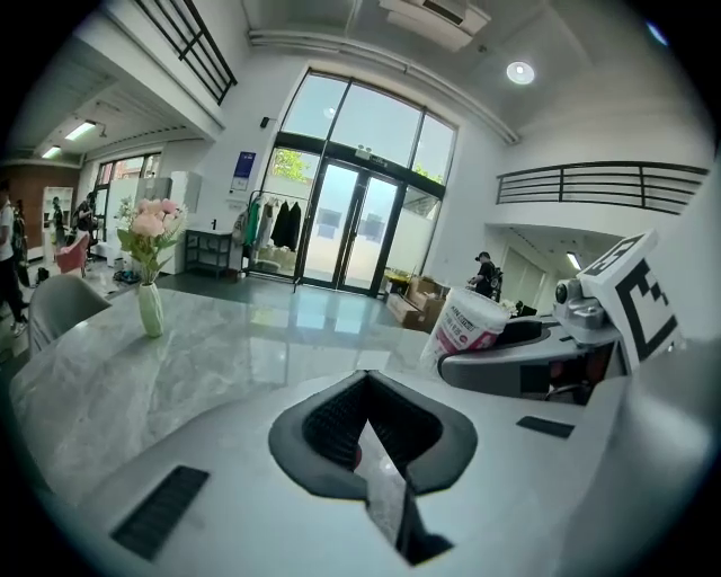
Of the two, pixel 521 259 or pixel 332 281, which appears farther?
pixel 521 259

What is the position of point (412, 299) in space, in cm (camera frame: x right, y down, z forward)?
(89.1, 19.6, 307.9)

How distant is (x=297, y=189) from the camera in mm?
2661

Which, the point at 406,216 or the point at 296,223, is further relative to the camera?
the point at 406,216

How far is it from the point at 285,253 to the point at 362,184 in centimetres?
190.8

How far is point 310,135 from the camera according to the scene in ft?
7.798

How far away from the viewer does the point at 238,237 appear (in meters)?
2.236

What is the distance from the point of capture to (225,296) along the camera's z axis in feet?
5.984

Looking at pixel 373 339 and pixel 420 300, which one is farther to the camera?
pixel 420 300

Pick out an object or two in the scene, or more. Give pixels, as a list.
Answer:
- container (464, 323)

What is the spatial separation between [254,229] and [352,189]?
1.824 m

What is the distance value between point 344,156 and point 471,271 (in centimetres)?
362.7

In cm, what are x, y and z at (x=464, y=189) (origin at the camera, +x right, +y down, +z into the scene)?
(213.6, -211.3, 304.3)

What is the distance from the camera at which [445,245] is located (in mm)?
3296

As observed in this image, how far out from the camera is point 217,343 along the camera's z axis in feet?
1.049

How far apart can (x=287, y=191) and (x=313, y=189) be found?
1.528ft

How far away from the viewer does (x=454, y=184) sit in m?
2.970

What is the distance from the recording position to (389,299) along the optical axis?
3.238 metres
